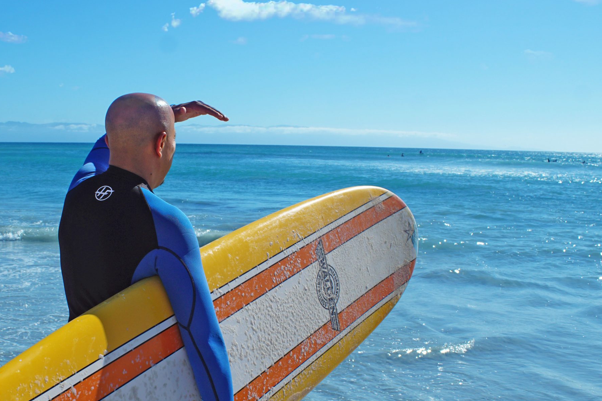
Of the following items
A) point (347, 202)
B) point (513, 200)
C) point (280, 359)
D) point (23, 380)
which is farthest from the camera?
point (513, 200)

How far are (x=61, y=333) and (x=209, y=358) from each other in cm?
43

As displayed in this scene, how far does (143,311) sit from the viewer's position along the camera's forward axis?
5.11 feet

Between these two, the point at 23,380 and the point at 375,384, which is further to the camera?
the point at 375,384

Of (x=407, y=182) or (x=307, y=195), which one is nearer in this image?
(x=307, y=195)

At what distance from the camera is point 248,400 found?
2026 mm

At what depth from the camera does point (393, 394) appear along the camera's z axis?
335cm

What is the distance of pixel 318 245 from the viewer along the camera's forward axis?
269 centimetres

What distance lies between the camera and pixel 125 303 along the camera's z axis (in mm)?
1534

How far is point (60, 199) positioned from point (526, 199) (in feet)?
48.8

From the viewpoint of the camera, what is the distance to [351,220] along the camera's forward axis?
3063mm

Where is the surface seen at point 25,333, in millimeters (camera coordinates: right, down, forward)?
(-2141, 1035, 4164)

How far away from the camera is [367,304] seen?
9.94ft

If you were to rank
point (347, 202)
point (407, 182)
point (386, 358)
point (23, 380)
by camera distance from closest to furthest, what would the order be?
point (23, 380) < point (347, 202) < point (386, 358) < point (407, 182)

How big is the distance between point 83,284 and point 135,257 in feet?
0.70

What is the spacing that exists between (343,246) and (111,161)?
1.68m

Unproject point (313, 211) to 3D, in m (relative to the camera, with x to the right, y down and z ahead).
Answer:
(0.06, 0.06, 2.82)

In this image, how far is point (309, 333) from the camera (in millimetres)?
2472

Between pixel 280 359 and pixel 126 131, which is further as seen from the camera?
pixel 280 359

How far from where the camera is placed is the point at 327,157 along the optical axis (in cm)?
6838

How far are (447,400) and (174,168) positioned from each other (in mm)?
34275

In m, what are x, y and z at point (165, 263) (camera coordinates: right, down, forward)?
(-0.35, 0.16, 1.40)

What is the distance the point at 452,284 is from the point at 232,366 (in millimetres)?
4632
